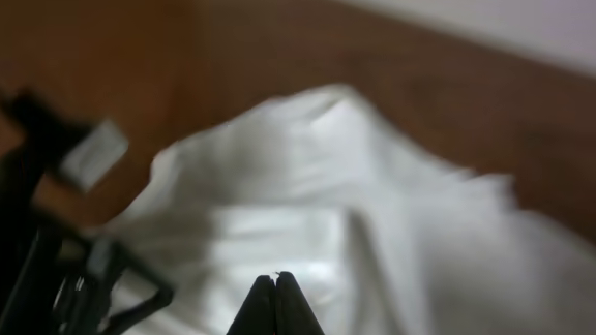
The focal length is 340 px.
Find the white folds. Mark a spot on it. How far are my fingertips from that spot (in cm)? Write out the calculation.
Where the fingertips would meet: at (273, 300), depth ≈ 9.5 cm
White folds: at (361, 200), depth ≈ 27.4 cm
Forward = object depth − fingertip depth = 27.4 − 9.5 = 17.9 cm
Right of the fingertips ≈ 7.2 cm
Down from the fingertips ≈ -1.6 cm
Distance = √(forward² + right² + down²) = √(17.9² + 7.2² + (-1.6)²) = 19.4 cm
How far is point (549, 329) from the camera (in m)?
0.202
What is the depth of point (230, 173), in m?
0.315
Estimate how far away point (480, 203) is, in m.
0.254
